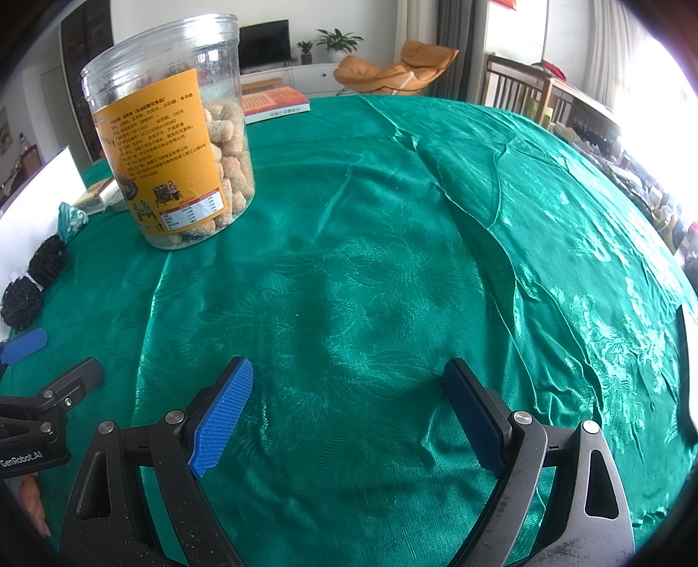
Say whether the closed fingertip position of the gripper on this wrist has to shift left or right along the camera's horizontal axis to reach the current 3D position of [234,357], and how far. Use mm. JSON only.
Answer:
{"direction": "left", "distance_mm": 51}

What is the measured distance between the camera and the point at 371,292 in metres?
0.143

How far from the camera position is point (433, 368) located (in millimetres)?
116

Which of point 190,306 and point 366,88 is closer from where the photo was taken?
point 190,306

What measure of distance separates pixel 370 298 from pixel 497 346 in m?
0.072

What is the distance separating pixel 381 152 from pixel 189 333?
236 mm

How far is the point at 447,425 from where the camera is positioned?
10.0 cm

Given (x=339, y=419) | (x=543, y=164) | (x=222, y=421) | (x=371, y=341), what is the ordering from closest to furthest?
(x=222, y=421) → (x=339, y=419) → (x=371, y=341) → (x=543, y=164)

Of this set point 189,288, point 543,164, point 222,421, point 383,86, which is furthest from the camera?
point 383,86

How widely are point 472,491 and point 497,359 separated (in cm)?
6.6

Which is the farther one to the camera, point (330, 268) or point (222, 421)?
point (330, 268)

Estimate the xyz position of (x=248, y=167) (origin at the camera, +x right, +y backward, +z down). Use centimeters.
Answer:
(-7.1, -17.4, -8.9)

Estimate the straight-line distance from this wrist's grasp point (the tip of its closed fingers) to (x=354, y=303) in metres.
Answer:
0.031

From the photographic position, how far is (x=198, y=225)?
16.0cm

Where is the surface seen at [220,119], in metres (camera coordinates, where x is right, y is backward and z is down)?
(-0.075, -0.126, -0.102)

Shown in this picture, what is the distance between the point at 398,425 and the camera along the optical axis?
101 mm

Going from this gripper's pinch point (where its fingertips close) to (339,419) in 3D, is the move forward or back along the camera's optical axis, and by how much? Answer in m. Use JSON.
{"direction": "back", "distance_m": 0.026}

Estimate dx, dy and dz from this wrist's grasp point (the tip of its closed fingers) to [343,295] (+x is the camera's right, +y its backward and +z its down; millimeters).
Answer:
(-3, -13, -34)

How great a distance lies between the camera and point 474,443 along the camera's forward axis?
7.4 centimetres

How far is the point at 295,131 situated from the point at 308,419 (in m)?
0.324

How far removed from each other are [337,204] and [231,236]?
0.080m

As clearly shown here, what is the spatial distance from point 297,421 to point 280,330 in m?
0.046

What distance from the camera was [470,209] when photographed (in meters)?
0.189

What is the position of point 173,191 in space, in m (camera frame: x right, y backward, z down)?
(-0.107, -0.133, -0.060)

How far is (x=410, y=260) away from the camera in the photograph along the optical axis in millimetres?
157

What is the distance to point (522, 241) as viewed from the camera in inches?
6.72

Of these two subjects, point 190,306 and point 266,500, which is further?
point 190,306
